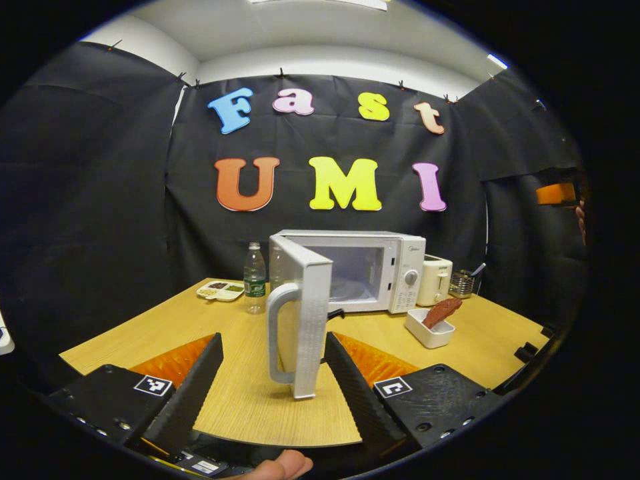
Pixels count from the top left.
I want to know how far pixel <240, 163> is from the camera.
Approximately 0.858 m.
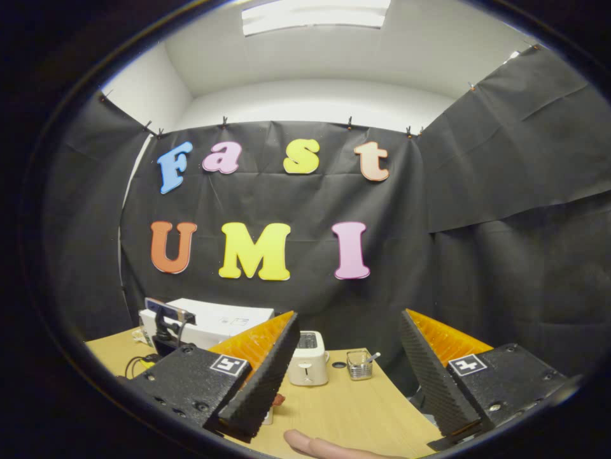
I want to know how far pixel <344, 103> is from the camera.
Approximately 1.258 m.
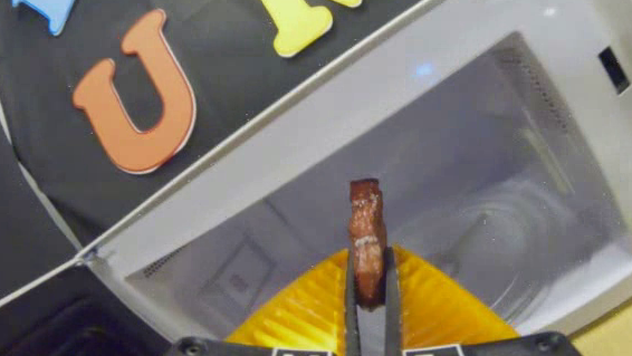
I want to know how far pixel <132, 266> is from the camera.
Approximately 0.194 m.
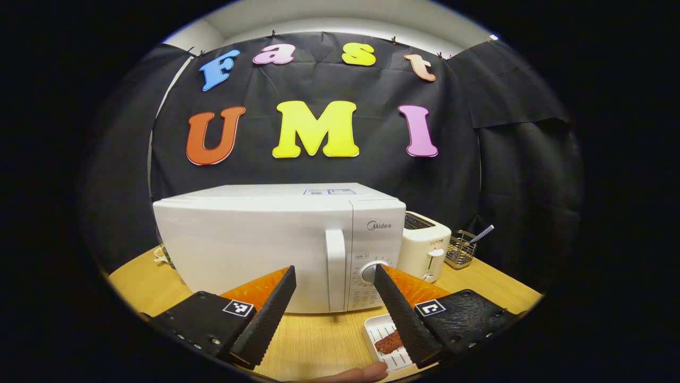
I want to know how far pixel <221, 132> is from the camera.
Approximately 0.530 m.
